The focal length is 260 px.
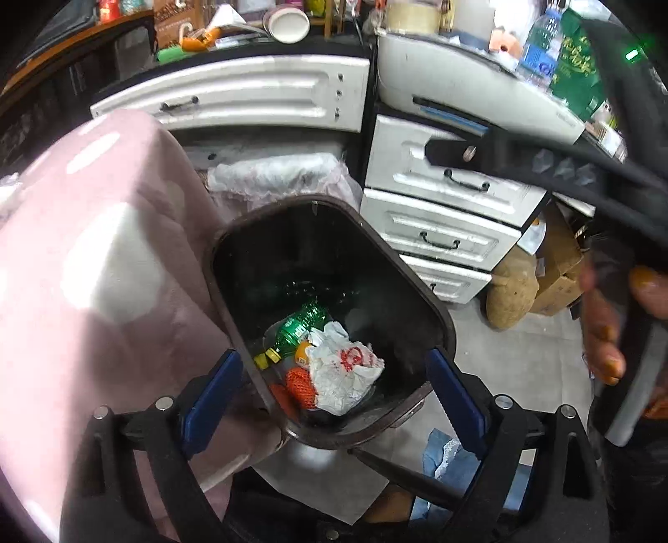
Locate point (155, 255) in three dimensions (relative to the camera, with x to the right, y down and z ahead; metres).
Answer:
(-0.104, -0.014, 0.122)

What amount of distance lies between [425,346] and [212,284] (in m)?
0.262

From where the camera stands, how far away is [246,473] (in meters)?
0.281

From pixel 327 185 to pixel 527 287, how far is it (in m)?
0.718

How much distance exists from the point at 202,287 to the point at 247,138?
0.553 metres

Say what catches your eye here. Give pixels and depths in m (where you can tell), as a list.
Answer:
- dark brown trash bin (443,317): 0.258 m
- pink white-dotted cloth (84,250)
- green plastic bottle (303,326): 0.503 m

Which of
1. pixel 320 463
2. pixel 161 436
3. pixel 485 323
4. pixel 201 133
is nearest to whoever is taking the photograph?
pixel 161 436

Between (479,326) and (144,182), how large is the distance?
994 mm

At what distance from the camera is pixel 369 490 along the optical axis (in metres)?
0.550

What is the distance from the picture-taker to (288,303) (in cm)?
52.5

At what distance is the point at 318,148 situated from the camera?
516mm

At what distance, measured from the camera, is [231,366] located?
97 mm

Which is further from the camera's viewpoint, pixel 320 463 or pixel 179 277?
pixel 320 463

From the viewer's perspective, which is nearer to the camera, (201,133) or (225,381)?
(225,381)

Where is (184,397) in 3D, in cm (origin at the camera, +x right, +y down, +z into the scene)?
(-5.2, 4.0, 7.0)

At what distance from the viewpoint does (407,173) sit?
1.610 feet

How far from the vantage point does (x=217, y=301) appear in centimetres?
24.9

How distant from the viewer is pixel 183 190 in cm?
23.8
